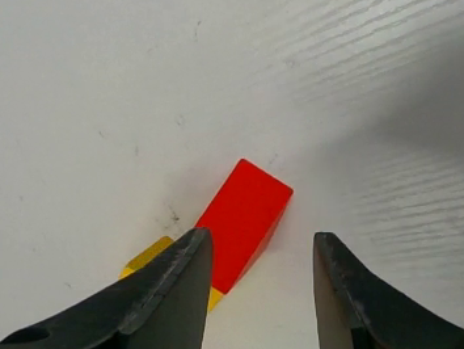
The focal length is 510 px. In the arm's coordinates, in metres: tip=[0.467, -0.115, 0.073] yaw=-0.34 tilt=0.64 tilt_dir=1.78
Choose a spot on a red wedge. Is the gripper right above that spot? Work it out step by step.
Red wedge: at (245, 218)
Spot straight below the gripper: (317, 184)
Gap right in the image ≈ -0.024 m
Gap up in the image ≈ -0.013 m
Image right, in the arm's axes = (cos(yaw), sin(yaw)) = (cos(-0.34), sin(-0.34)) = (0.943, -0.333)
Image up, in the arm's axes = (-sin(yaw), cos(yaw)) = (0.333, 0.943)
Move = gap right · image right + gap up · image up = -0.024 · (0.943, -0.333) + (-0.013) · (0.333, 0.943) = (-0.027, -0.004) m
New position = tip + move = (0.467, -0.115) + (-0.027, -0.004) = (0.440, -0.119) m
Distance to move = √((-0.027)² + (-0.004)²) = 0.027 m
Lined up (within 0.02 m)? 0.027 ≥ 0.02, so no
